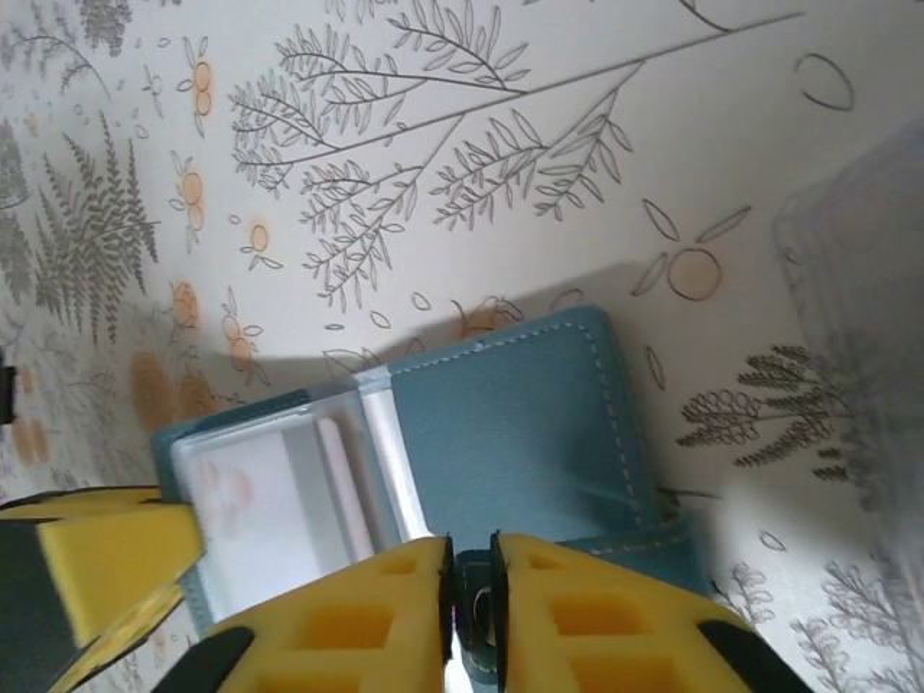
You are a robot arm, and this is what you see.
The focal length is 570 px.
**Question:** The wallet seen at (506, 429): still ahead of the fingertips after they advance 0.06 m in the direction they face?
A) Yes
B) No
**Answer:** B)

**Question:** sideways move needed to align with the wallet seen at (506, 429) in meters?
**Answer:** 0.007 m to the right

